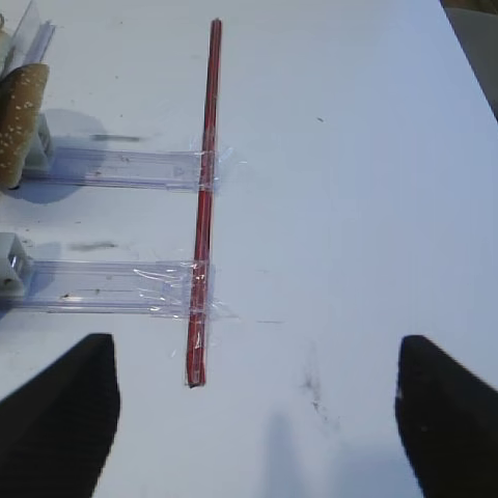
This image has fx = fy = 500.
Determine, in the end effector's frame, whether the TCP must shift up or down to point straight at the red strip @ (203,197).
Down.
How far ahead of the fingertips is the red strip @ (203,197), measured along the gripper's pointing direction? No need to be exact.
0.27 meters.
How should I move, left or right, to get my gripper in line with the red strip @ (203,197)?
Left.
